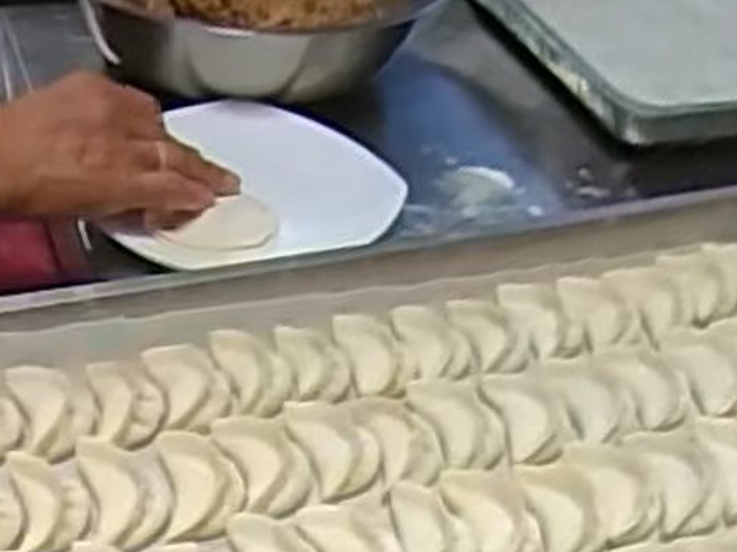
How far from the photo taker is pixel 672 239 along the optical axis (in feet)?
2.357

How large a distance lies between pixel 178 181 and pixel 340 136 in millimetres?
150

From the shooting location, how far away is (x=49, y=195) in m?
0.637

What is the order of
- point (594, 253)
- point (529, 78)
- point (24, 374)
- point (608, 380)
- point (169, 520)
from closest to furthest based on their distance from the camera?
point (169, 520) < point (24, 374) < point (608, 380) < point (594, 253) < point (529, 78)

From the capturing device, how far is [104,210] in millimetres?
654

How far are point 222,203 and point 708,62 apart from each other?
46.4cm

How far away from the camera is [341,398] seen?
596 millimetres

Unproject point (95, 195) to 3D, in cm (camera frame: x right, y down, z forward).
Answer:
(-14.7, -4.4, 64.4)

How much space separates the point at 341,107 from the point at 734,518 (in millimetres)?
399

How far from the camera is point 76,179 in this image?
2.079ft

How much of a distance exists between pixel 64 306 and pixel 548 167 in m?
0.382

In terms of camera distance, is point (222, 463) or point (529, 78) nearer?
point (222, 463)

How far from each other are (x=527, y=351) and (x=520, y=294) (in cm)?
4.9

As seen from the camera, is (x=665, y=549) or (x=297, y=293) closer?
(x=665, y=549)

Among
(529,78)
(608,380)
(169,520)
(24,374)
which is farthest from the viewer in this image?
(529,78)

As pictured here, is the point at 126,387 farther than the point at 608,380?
No

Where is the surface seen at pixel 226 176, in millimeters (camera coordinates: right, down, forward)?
(-84, -59, 712)

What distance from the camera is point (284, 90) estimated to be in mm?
824

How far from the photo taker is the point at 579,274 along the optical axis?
2.259 ft

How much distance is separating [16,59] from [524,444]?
61.1 cm

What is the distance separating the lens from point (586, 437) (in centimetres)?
57.6

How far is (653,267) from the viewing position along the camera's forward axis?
2.309 feet

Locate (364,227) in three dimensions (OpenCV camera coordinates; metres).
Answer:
(-0.003, -0.029, 0.736)
